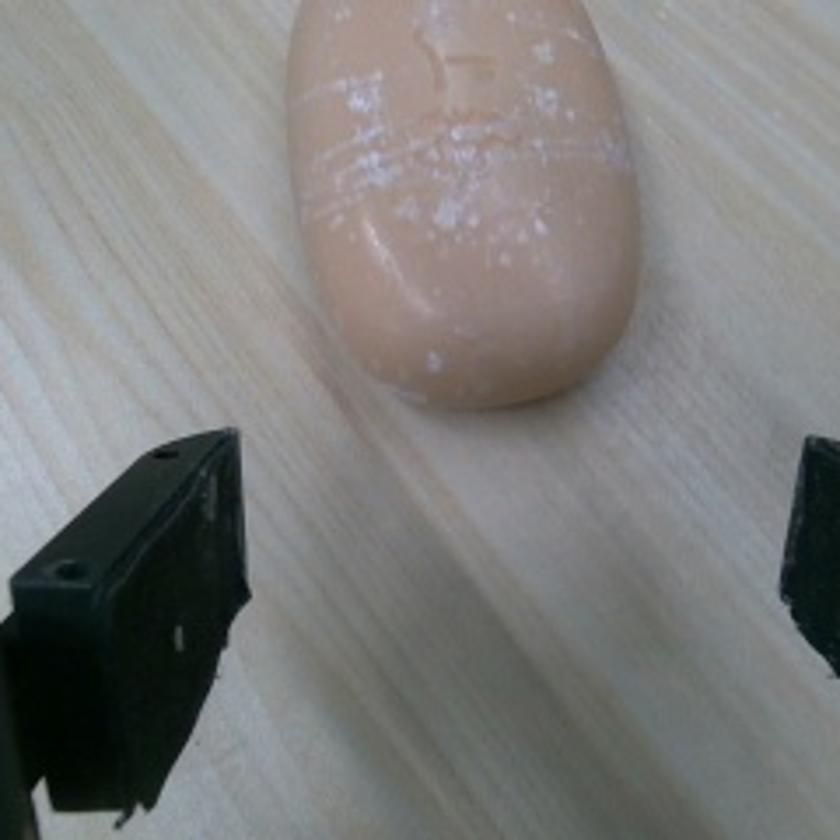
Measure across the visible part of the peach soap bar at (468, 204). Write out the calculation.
Physical span ≈ 5.6 cm
Endpoints: (299, 204), (638, 204)
Span in pixels = 638 − 299 = 339 px
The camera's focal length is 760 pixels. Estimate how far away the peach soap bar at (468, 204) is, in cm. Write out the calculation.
Distance = focal length × physical span ÷ span in pixels = 760 × 5.6 ÷ 339 = 12.6 cm
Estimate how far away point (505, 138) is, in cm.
12.1
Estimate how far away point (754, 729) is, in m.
0.12
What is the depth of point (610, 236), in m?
0.12
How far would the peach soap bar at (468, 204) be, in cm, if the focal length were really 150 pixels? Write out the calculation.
Distance = focal length × physical span ÷ span in pixels = 150 × 5.6 ÷ 339 = 2.5 cm
